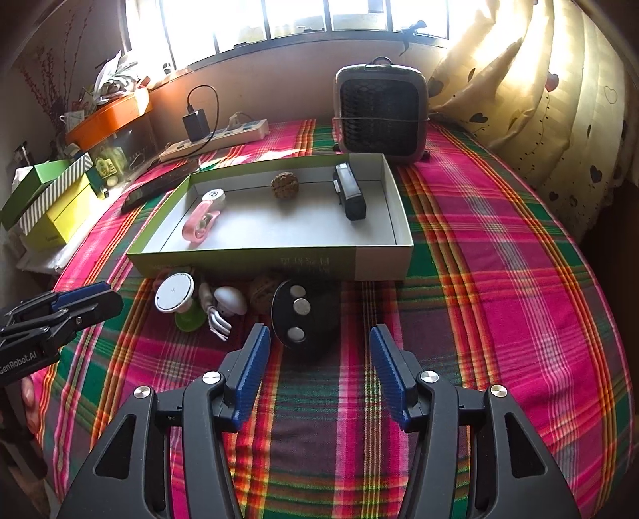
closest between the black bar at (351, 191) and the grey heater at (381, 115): the black bar
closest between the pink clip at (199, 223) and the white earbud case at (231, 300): the white earbud case
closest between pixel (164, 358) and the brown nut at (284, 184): pixel (164, 358)
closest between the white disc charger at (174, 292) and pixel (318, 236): the white disc charger at (174, 292)
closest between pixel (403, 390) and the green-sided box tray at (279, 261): pixel (403, 390)
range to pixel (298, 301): 14 cm
